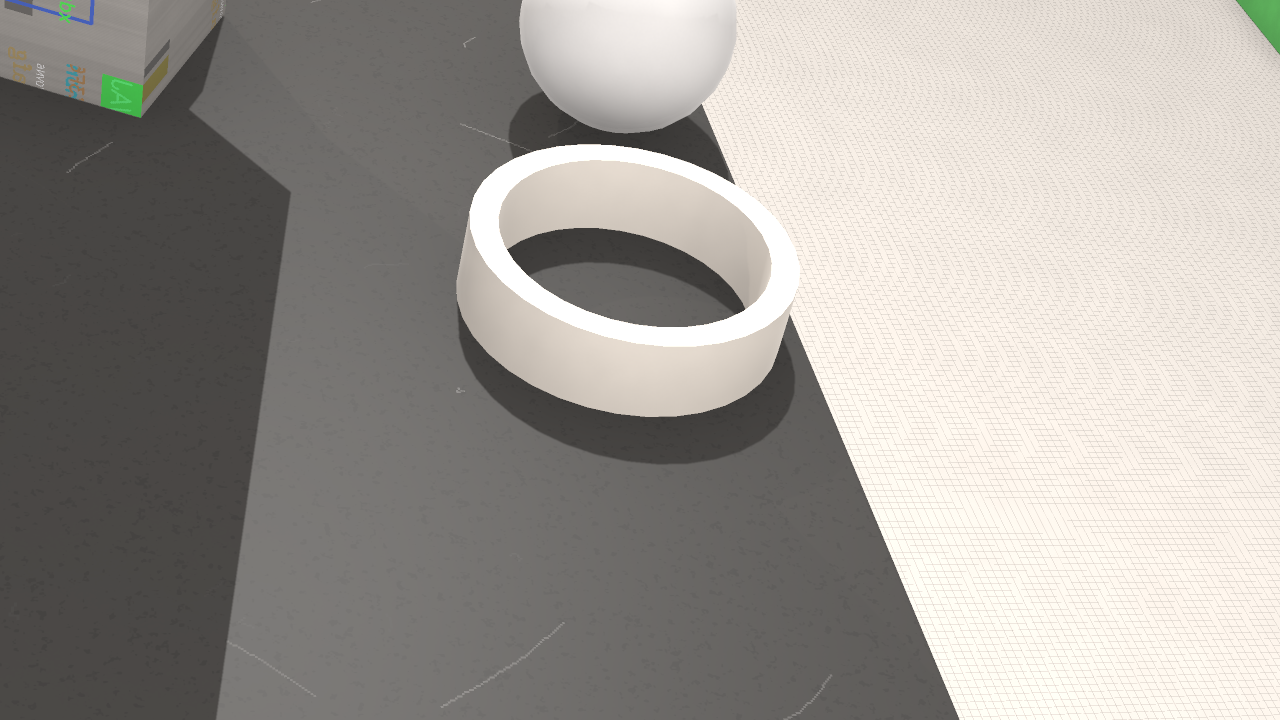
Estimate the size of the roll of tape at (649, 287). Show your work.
Actual size ≈ 8.9 cm
Edge pixels: (466, 231), (784, 329)
Size in the image = √((784 - 466)² + (329 - 231)²) = 333 px
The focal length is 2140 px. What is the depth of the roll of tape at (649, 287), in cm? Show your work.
Depth = focal length · actual size / size in the image = 2140 · 8.9 / 333 = 57.2 cm
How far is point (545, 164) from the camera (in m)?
0.602
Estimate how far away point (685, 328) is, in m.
0.555
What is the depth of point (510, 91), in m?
0.674
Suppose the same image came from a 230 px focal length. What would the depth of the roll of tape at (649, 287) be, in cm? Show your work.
Depth = focal length · actual size / size in the image = 230 · 8.9 / 333 = 6.1 cm
